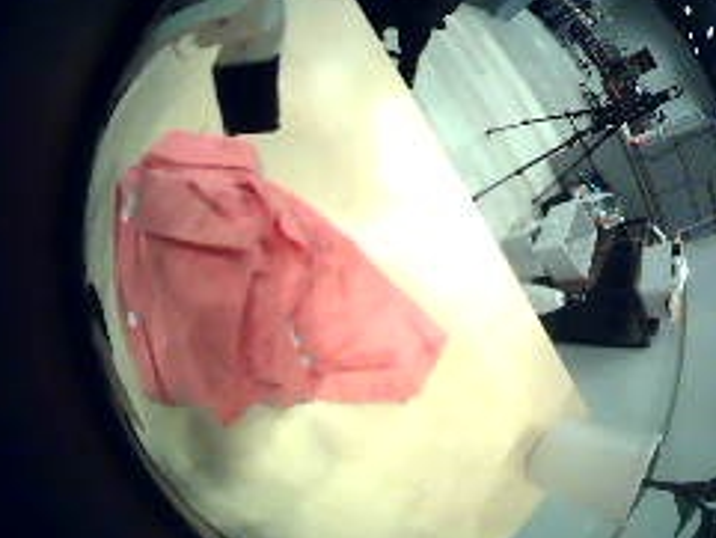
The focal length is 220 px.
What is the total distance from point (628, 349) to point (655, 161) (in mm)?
1346

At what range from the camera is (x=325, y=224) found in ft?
0.85

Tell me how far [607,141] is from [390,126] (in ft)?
5.91

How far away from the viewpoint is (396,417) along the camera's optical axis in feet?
0.83

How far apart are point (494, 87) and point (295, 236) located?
2082 millimetres

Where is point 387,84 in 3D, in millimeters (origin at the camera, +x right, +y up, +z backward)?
(13, 282, -294)

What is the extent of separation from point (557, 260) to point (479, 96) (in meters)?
1.37

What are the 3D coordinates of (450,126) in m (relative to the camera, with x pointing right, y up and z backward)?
(0.483, 0.897, -1.157)

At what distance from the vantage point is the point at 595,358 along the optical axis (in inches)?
25.76

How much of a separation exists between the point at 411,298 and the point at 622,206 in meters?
1.94

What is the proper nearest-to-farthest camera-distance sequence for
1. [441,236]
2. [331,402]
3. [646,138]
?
[331,402], [441,236], [646,138]

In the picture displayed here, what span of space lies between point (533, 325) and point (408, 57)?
1.21 m

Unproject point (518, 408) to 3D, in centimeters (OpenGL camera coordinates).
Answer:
(22.7, -24.6, -27.1)

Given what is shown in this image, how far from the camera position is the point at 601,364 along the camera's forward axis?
60.5 centimetres

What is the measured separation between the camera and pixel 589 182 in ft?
3.08

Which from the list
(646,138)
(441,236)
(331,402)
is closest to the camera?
(331,402)

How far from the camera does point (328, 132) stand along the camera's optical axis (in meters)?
0.27

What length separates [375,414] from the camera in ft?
0.82

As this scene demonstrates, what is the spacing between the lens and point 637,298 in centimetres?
40.7

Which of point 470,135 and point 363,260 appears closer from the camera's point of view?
point 363,260

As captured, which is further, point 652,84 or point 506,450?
point 652,84

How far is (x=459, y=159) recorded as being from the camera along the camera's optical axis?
1148 mm
